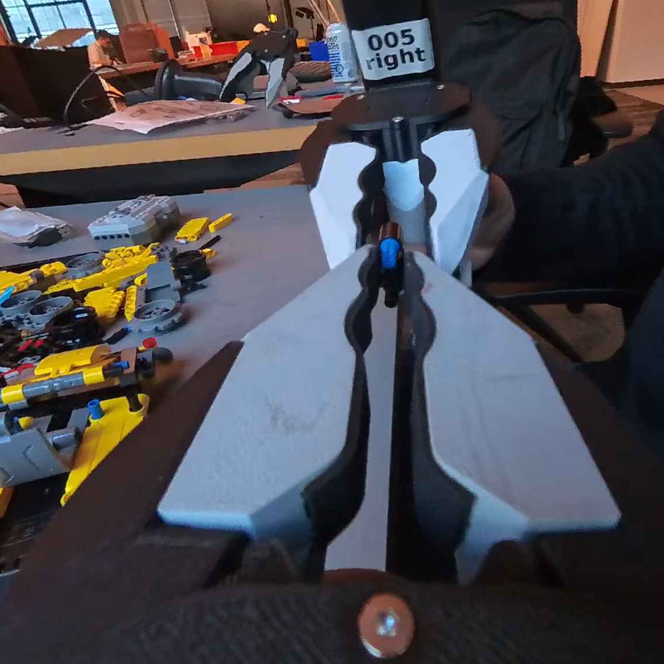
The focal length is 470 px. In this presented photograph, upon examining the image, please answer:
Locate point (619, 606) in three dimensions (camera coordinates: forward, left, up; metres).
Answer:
(0.053, -0.034, -0.032)

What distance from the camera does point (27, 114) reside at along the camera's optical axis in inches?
34.71

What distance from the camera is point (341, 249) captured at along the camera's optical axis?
0.167 m

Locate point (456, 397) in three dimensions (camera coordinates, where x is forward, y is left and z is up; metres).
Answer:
(0.081, -0.022, -0.011)

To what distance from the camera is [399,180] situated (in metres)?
0.229

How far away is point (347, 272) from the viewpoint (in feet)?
0.383

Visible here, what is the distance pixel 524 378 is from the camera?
8.4 cm

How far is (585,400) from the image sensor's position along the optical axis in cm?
7.8

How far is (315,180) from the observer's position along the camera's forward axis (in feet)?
0.661

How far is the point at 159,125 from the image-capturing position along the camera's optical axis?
2.261ft

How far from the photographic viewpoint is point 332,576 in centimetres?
18.7

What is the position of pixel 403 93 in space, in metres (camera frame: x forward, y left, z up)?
(0.240, -0.040, 0.130)
